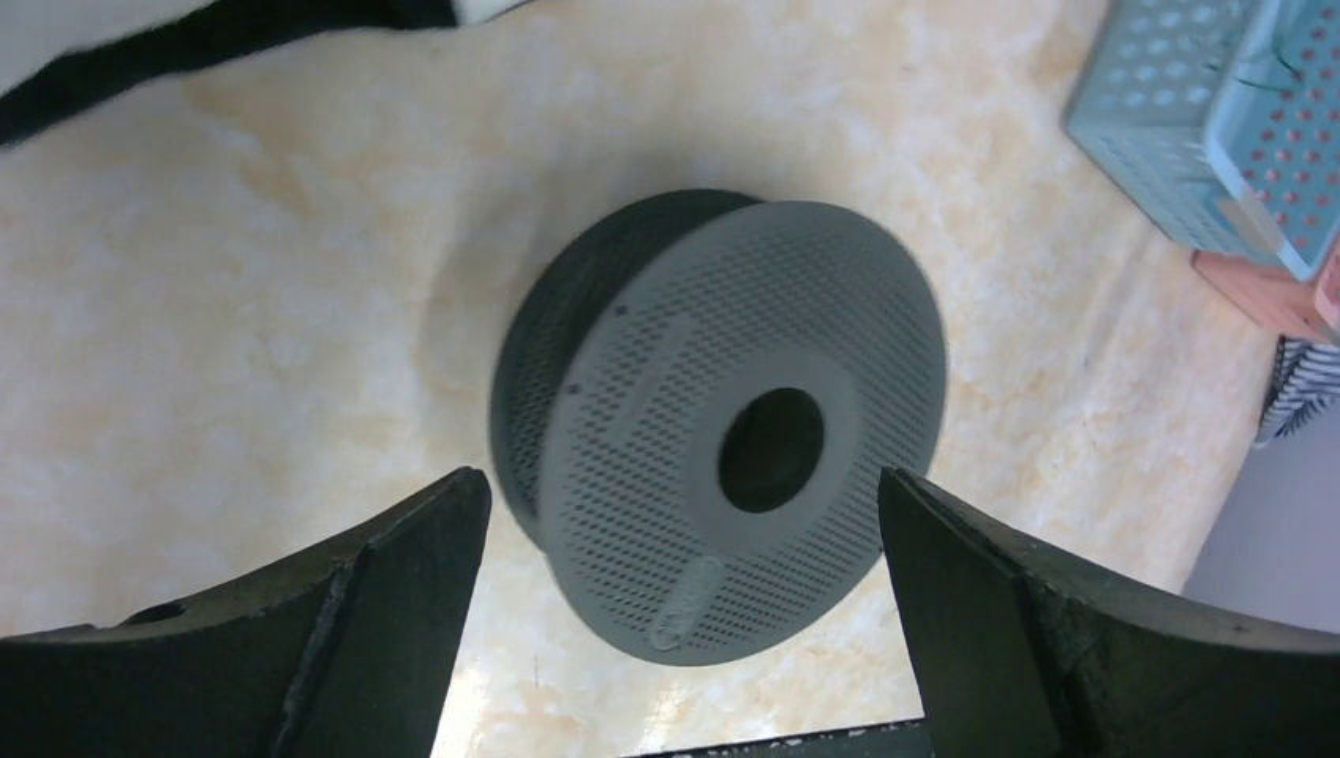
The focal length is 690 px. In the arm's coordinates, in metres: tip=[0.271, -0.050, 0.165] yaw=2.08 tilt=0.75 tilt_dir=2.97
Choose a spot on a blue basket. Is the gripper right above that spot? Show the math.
Blue basket: at (1203, 117)
Where the gripper would land: (533, 358)
Gap right in the image ≈ 0.334 m
Gap up in the image ≈ 0.085 m
Image right, in the arm's axes = (cos(yaw), sin(yaw)) = (cos(2.08), sin(2.08)) = (-0.487, 0.873)
Image up, in the arm's axes = (-sin(yaw), cos(yaw)) = (-0.873, -0.487)
Move = gap right · image right + gap up · image up = 0.334 · (-0.487, 0.873) + 0.085 · (-0.873, -0.487) = (-0.237, 0.250) m
New position = tip + move = (0.271, -0.050) + (-0.237, 0.250) = (0.034, 0.200) m
Distance to move = √((-0.237)² + 0.250²) = 0.344 m
Lined up (within 0.02 m)? 0.344 ≥ 0.02, so no
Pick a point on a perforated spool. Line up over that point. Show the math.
Perforated spool: at (779, 303)
Where the gripper would land: (533, 358)
Gap right in the image ≈ 0.091 m
Gap up in the image ≈ 0.012 m
Image right, in the arm's axes = (cos(yaw), sin(yaw)) = (cos(2.08), sin(2.08)) = (-0.487, 0.873)
Image up, in the arm's axes = (-sin(yaw), cos(yaw)) = (-0.873, -0.487)
Move = gap right · image right + gap up · image up = 0.091 · (-0.487, 0.873) + 0.012 · (-0.873, -0.487) = (-0.055, 0.074) m
New position = tip + move = (0.271, -0.050) + (-0.055, 0.074) = (0.216, 0.024) m
Distance to move = √((-0.055)² + 0.074²) = 0.092 m
Lined up before moving (within 0.02 m)? 0.092 ≥ 0.02, so no
